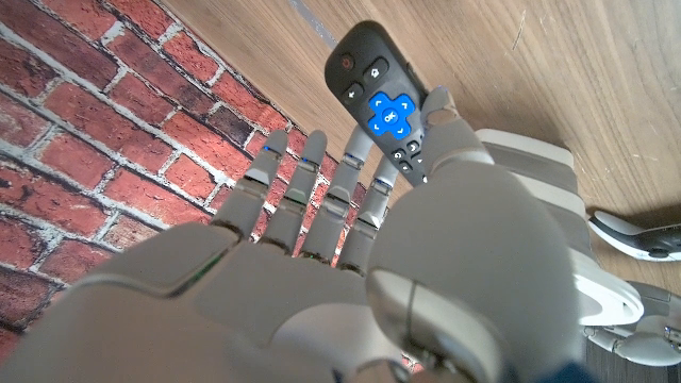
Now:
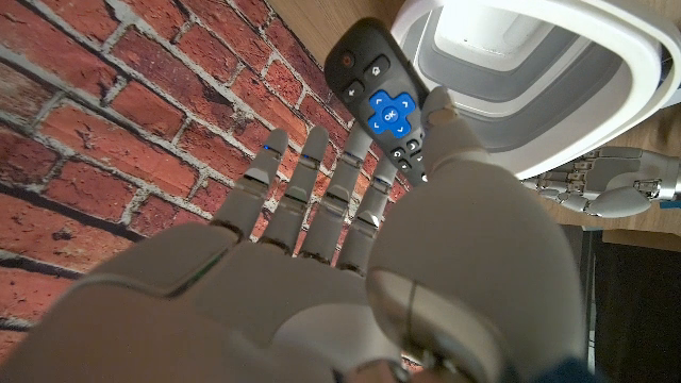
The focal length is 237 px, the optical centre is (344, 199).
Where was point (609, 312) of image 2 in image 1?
out of view
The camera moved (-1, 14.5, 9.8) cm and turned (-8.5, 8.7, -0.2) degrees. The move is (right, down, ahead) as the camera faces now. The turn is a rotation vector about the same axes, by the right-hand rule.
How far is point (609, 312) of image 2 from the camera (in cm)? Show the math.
In image 1: out of view, so can't triangulate
Estimated depth ≈ 156.6 cm
